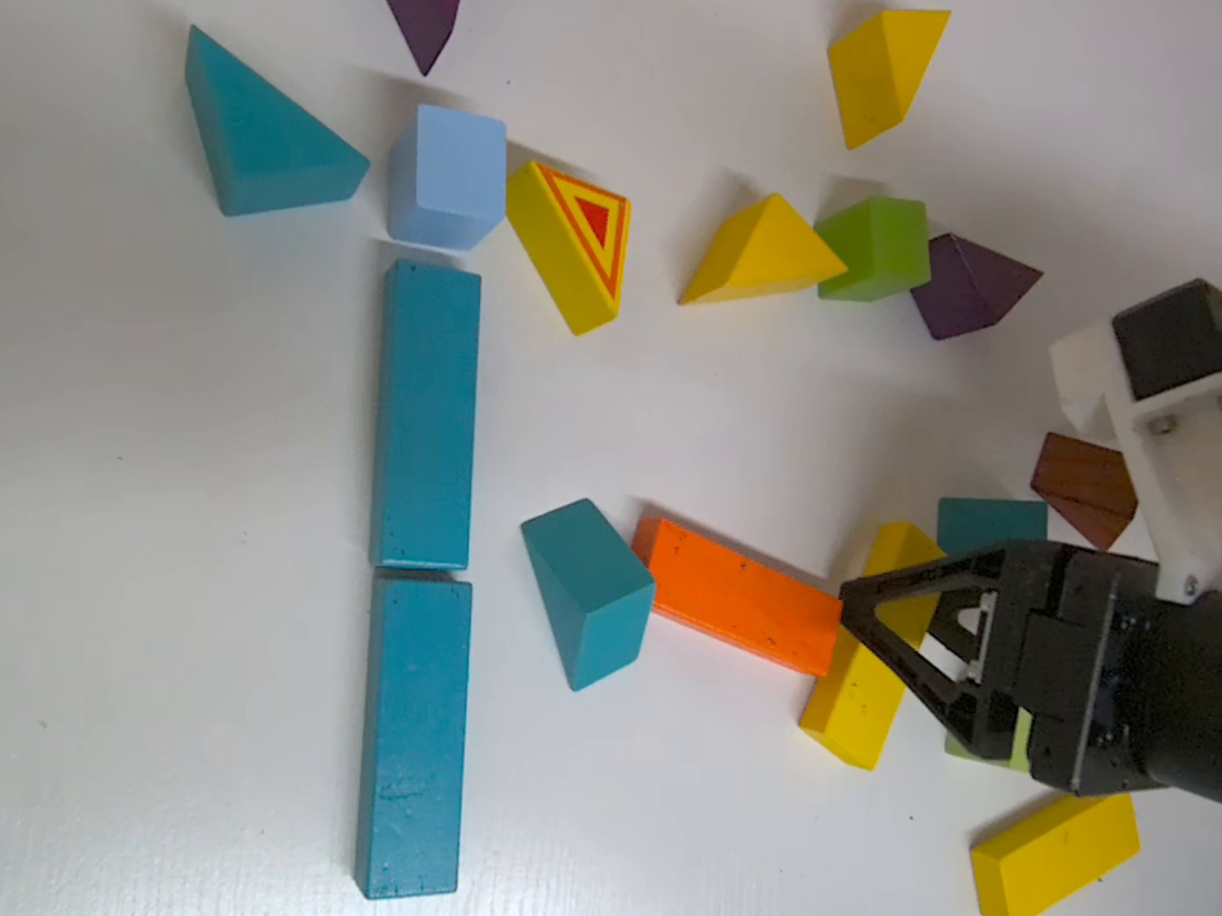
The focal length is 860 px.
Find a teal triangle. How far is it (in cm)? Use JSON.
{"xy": [276, 155], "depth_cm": 24.1}
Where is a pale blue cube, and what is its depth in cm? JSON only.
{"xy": [448, 155], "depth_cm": 26.0}
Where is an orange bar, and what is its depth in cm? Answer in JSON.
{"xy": [723, 595], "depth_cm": 31.3}
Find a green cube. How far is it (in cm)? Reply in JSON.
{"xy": [878, 235], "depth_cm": 32.9}
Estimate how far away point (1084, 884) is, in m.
0.38
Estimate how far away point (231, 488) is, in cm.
25.9
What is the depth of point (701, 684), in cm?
32.2
